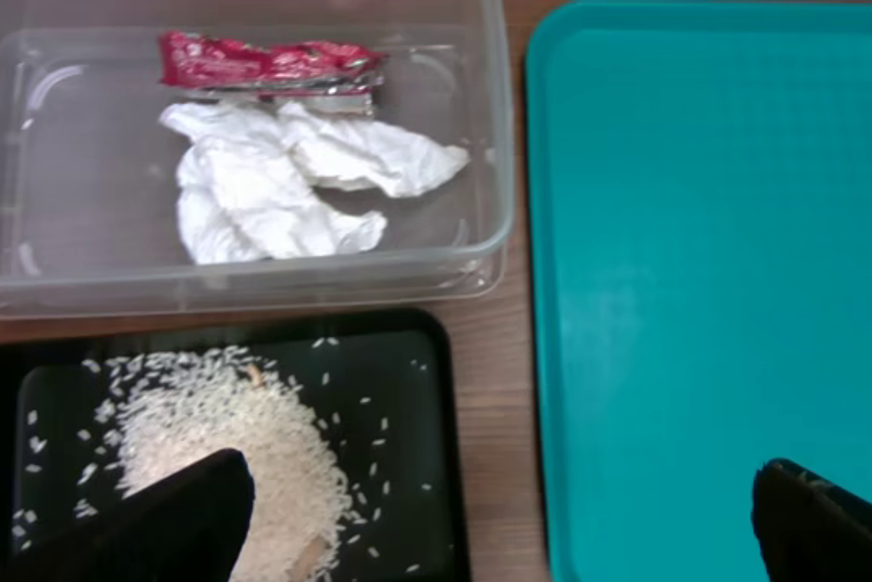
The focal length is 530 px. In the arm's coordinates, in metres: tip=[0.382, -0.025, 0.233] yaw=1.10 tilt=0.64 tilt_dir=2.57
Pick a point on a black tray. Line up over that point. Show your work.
Black tray: at (386, 363)
Spot straight below the gripper: (474, 416)
Error right in the image ≈ -0.056 m
Error up in the image ≈ 0.032 m
Image right, in the arm's axes = (cos(yaw), sin(yaw)) = (cos(1.10), sin(1.10)) = (0.454, 0.891)
Image up, in the arm's axes = (-sin(yaw), cos(yaw)) = (-0.891, 0.454)
Move = error right × image right + error up × image up = -0.056 × (0.454, 0.891) + 0.032 × (-0.891, 0.454) = (-0.054, -0.035) m
New position = tip + move = (0.382, -0.025) + (-0.054, -0.035) = (0.328, -0.060) m
Length of the move = √((-0.054)² + (-0.035)²) = 0.064 m
Lined up to begin with (within 0.02 m)? 0.064 ≥ 0.02, so no
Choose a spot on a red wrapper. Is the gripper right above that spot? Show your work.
Red wrapper: at (206, 64)
Spot straight below the gripper: (474, 416)
Error right in the image ≈ -0.162 m
Error up in the image ≈ 0.201 m
Image right, in the arm's axes = (cos(yaw), sin(yaw)) = (cos(1.10), sin(1.10)) = (0.454, 0.891)
Image up, in the arm's axes = (-sin(yaw), cos(yaw)) = (-0.891, 0.454)
Move = error right × image right + error up × image up = -0.162 × (0.454, 0.891) + 0.201 × (-0.891, 0.454) = (-0.253, -0.053) m
New position = tip + move = (0.382, -0.025) + (-0.253, -0.053) = (0.129, -0.078) m
Length of the move = √((-0.253)² + (-0.053)²) = 0.258 m
Lined up (within 0.02 m)? 0.258 ≥ 0.02, so no
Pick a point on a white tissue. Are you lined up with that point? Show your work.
White tissue: at (354, 153)
Spot straight below the gripper: (474, 416)
Error right in the image ≈ -0.074 m
Error up in the image ≈ 0.150 m
Image right, in the arm's axes = (cos(yaw), sin(yaw)) = (cos(1.10), sin(1.10)) = (0.454, 0.891)
Image up, in the arm's axes = (-sin(yaw), cos(yaw)) = (-0.891, 0.454)
Move = error right × image right + error up × image up = -0.074 × (0.454, 0.891) + 0.150 × (-0.891, 0.454) = (-0.167, 0.002) m
New position = tip + move = (0.382, -0.025) + (-0.167, 0.002) = (0.215, -0.023) m
Length of the move = √((-0.167)² + 0.002²) = 0.167 m
Lined up (within 0.02 m)? 0.167 ≥ 0.02, so no
